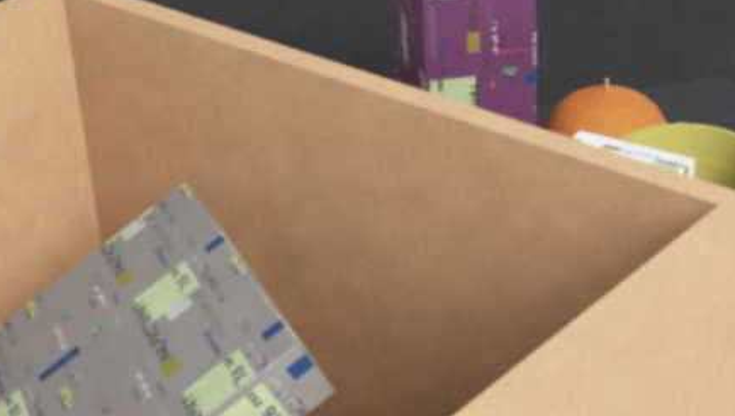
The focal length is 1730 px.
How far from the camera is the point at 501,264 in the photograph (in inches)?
29.16

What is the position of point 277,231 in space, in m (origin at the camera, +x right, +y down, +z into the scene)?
(-0.043, 0.011, 0.834)

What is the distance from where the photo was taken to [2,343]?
0.795 meters

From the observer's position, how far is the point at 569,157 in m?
0.689

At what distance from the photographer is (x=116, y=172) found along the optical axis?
0.903 meters

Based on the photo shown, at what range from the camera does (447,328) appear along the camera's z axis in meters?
0.782

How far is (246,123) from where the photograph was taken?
0.815 metres

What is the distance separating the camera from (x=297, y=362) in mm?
661

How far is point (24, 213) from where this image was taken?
0.892 m
